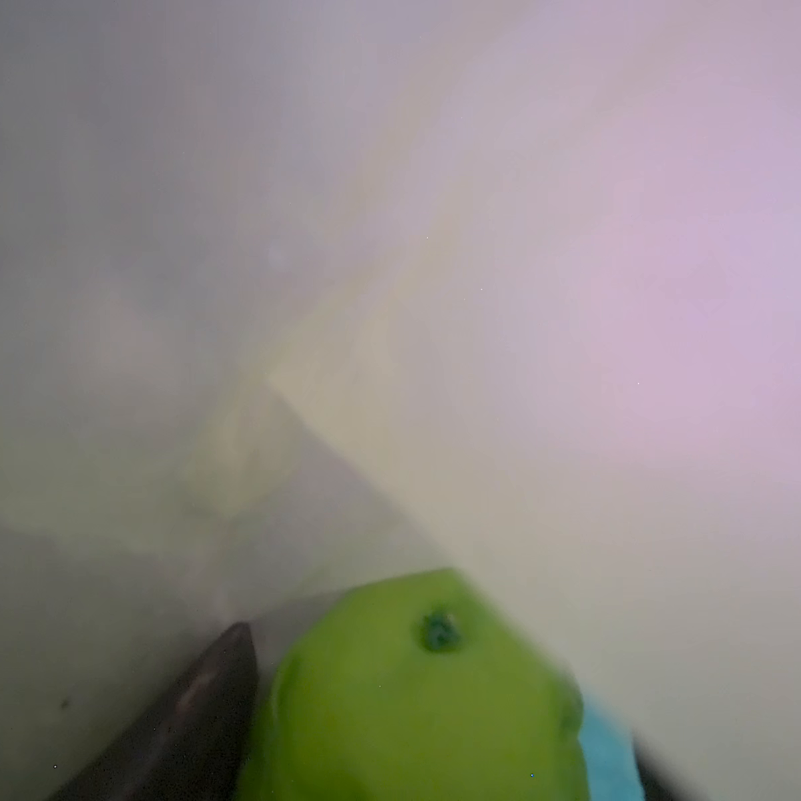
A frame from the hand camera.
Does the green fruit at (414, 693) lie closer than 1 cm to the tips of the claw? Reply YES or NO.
NO
